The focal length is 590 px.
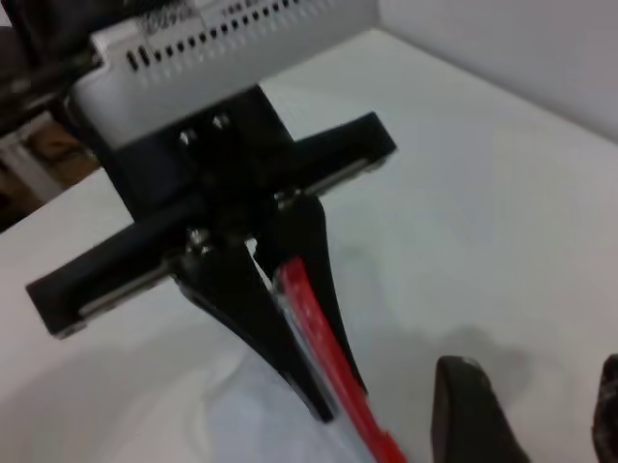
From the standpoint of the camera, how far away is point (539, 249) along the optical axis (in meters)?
0.392

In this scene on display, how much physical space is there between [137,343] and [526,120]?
14.38 inches

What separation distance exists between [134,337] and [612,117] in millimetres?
414

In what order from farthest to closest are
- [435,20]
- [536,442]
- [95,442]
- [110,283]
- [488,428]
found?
[435,20], [95,442], [536,442], [110,283], [488,428]

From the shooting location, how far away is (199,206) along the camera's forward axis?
204 millimetres

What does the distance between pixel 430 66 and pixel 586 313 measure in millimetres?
313

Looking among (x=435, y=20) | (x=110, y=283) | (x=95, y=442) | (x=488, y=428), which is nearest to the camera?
(x=488, y=428)

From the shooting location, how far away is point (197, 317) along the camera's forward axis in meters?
0.476

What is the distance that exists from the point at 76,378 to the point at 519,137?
407mm

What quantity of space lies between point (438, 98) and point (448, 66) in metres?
0.056

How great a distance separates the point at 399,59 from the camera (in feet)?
1.973

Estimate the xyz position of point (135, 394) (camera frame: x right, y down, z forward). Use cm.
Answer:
(-12.8, 12.1, 45.0)

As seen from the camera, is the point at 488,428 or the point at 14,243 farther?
the point at 14,243

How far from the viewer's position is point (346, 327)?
0.414 m

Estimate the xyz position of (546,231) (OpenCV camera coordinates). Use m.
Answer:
(0.163, -0.004, 0.399)

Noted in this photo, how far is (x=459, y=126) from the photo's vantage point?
502 millimetres

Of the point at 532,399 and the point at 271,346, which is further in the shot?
the point at 532,399

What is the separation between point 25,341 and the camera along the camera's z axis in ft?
1.777

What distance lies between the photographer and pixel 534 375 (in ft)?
1.114

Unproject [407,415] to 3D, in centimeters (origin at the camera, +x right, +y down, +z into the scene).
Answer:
(6.2, 10.8, 35.4)

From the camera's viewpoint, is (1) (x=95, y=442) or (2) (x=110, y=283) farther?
(1) (x=95, y=442)

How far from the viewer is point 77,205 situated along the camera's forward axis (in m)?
0.659
